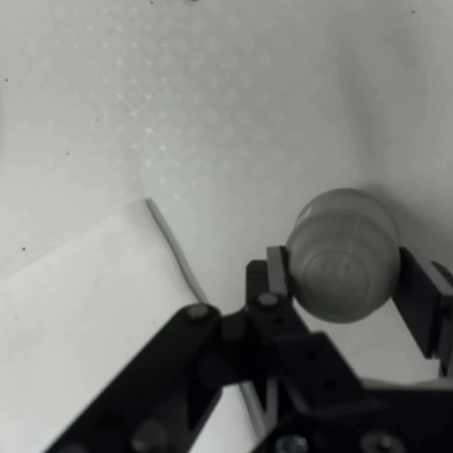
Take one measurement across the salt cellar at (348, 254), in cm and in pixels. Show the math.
Real size ≈ 4.0 cm
Endpoints: (289, 263), (399, 248)
Size in pixels = √((399 − 289)² + (263 − 248)²) = 111 px
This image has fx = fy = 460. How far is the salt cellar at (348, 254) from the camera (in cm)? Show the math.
Depth = focal length × real size / size in pixels = 460 × 4.0 / 111 = 16.6 cm
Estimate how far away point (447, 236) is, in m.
0.210
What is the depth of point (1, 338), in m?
0.278
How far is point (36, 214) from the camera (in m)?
0.264
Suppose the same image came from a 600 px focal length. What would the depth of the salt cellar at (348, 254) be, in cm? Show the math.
Depth = focal length × real size / size in pixels = 600 × 4.0 / 111 = 21.6 cm
